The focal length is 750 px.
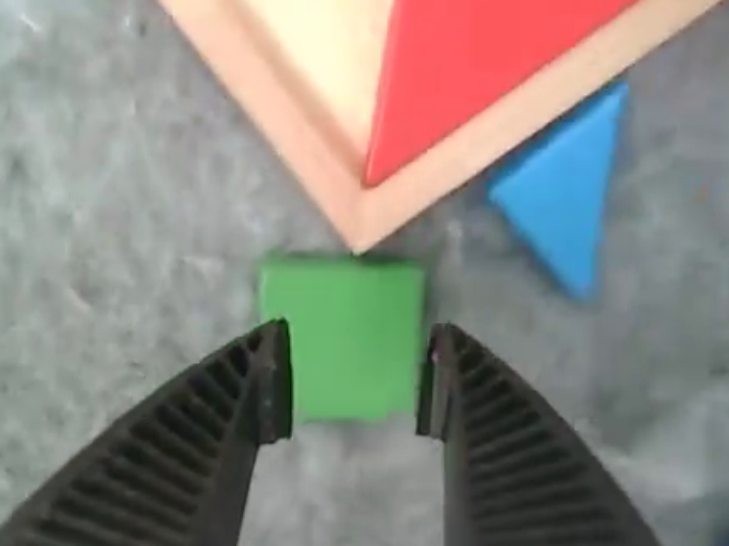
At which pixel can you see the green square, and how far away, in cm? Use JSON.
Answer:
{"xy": [342, 307], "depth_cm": 16.4}

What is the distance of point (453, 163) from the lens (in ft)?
0.514

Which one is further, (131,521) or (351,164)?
(351,164)

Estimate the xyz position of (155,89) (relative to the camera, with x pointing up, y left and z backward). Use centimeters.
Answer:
(3.9, 4.4, -15.7)

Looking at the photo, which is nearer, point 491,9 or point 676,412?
point 491,9

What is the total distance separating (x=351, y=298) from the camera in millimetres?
164

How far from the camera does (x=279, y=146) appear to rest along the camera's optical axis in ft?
0.504

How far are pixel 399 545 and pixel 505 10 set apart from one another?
128 mm

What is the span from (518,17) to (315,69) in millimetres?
42

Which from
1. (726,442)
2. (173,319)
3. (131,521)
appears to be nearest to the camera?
(131,521)

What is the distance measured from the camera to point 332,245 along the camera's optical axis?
0.169m

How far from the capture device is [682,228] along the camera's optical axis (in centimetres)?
17.6

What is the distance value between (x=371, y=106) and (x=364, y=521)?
0.101 m

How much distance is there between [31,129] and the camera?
15.7 centimetres

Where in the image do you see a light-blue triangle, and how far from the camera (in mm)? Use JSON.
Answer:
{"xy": [565, 198], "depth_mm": 162}

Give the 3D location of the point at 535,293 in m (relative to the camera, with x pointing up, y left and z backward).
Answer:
(-0.005, -0.040, -0.177)

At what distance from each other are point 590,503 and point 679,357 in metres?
0.105

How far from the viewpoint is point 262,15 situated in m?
0.151

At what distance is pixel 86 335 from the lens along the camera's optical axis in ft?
0.559
